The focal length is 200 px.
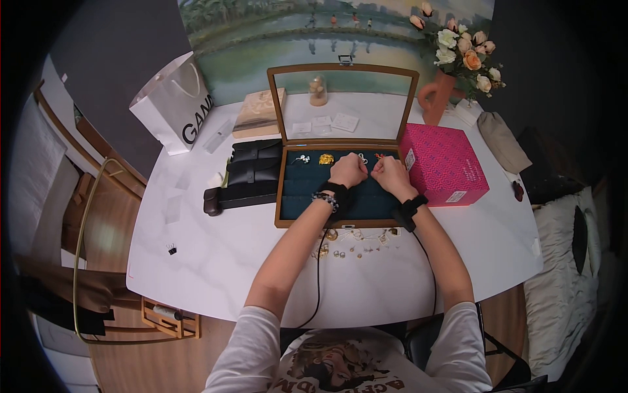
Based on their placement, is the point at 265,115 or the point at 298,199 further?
the point at 265,115

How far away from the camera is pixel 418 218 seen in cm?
38.6

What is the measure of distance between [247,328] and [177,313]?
102.5 centimetres

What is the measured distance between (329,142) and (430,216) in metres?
0.356

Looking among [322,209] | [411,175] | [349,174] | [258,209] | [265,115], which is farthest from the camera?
[265,115]

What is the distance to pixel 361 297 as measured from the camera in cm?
41.6

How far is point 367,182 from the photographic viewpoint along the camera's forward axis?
517 millimetres

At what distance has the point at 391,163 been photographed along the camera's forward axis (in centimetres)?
44.4

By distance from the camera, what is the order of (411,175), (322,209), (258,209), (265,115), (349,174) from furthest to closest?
(265,115), (258,209), (411,175), (349,174), (322,209)

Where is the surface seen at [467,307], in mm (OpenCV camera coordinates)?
(282, 189, 258)

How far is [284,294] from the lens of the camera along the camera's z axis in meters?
0.319

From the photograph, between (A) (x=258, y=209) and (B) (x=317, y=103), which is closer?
(A) (x=258, y=209)

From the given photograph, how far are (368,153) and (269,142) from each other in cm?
29.4

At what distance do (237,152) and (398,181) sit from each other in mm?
489

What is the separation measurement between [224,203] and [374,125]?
0.548 m

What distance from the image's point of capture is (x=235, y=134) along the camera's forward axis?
64.9cm

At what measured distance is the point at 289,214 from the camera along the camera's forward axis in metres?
0.501

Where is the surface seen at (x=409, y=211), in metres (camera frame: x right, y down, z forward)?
(0.201, 0.013, 0.403)

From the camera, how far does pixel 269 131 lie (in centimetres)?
63.0

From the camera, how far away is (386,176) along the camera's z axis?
44.7cm

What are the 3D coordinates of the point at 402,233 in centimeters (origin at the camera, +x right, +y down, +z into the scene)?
(22.2, 7.1, 48.1)

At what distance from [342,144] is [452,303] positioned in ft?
1.650

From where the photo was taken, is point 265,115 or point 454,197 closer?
point 454,197
